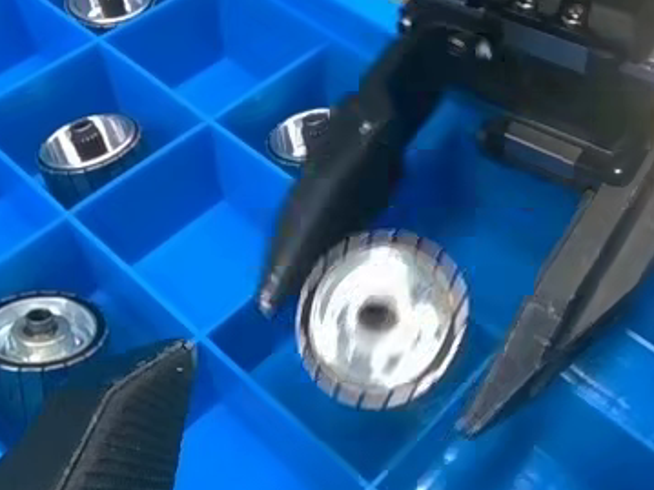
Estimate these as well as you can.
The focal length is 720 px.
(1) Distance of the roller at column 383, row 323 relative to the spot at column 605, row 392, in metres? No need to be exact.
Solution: Somewhere around 0.08 metres.
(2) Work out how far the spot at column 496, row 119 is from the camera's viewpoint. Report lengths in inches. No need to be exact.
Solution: Maybe 7 inches.
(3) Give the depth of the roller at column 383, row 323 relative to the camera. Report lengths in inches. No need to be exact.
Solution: It's 6 inches away.
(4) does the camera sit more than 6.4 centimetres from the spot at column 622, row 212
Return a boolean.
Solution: True
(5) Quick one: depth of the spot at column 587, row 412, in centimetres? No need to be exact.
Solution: Its depth is about 16 centimetres.
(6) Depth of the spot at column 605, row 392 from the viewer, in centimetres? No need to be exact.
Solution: About 19 centimetres.
